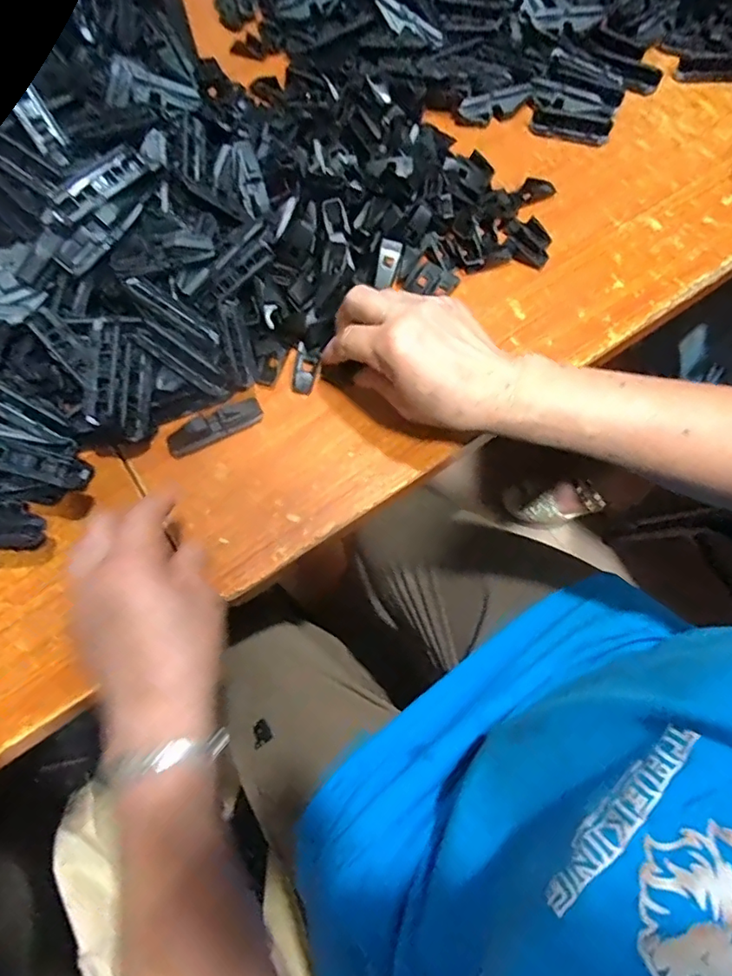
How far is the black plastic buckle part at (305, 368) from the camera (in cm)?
43.9
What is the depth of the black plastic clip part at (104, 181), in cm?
37.9
